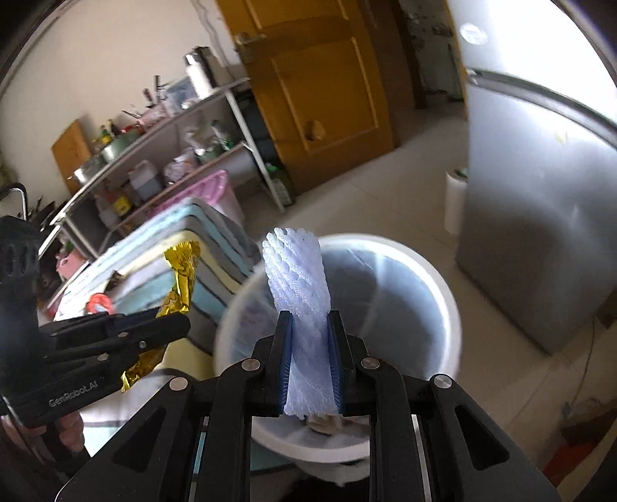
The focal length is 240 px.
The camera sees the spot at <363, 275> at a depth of thirty centimetres.
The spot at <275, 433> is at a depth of sixteen centimetres.
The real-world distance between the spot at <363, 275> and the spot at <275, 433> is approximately twenty-one centimetres.
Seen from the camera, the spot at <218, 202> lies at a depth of ninety centimetres.
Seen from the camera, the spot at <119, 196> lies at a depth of one hundred two centimetres.
